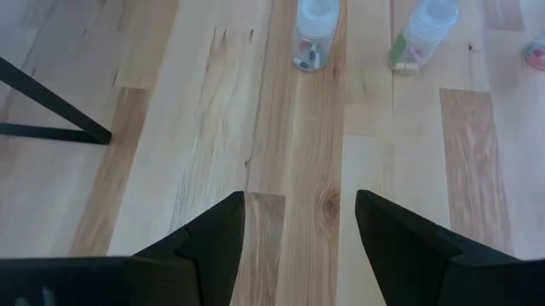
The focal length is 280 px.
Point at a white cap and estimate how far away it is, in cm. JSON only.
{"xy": [317, 12], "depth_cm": 20.8}
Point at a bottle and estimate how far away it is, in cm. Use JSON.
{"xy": [434, 19], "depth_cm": 20.6}
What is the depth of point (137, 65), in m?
0.266
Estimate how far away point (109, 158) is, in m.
0.236
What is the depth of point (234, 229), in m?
0.086
